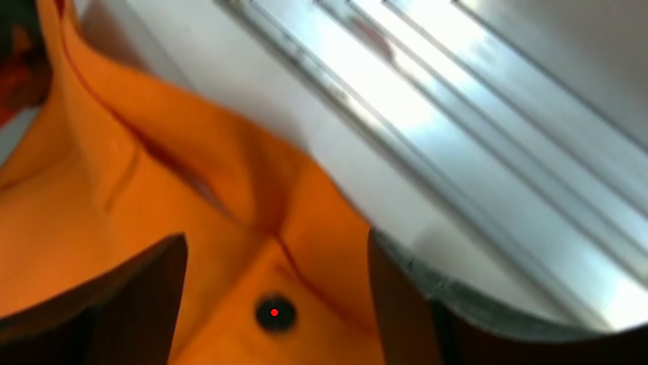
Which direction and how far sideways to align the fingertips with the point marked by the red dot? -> 0.1 inches left
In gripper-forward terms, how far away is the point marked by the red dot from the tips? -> 0.2 inches
